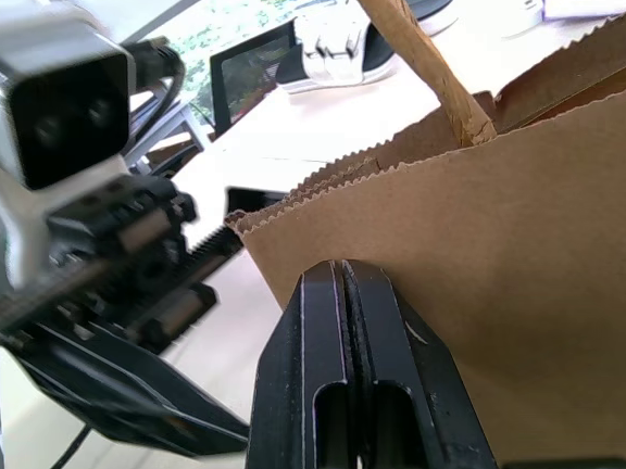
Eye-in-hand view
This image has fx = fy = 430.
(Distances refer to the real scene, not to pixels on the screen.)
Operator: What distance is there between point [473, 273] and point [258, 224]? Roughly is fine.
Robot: 5 cm
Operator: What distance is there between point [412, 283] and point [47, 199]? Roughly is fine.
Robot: 12 cm
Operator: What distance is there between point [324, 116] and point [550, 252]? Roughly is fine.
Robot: 46 cm
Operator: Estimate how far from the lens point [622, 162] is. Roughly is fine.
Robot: 7 cm
